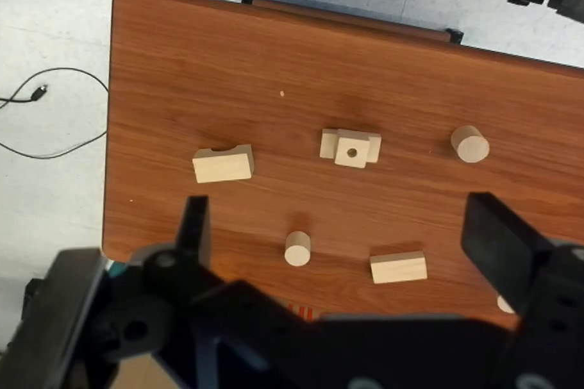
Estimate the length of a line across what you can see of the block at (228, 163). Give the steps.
Physical size ≈ 6.7 cm
Edges: (193, 167), (253, 161)
Size in the image = √((253 - 193)² + (167 - 161)²) = 60 px
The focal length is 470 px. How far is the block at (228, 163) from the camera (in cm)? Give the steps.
Depth = focal length · physical size / size in the image = 470 · 6.7 / 60 = 52.5 cm
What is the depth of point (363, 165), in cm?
49.5
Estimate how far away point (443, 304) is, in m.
0.58
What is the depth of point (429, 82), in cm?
47.3
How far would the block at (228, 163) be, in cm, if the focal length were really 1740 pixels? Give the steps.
Depth = focal length · physical size / size in the image = 1740 · 6.7 / 60 = 194.3 cm
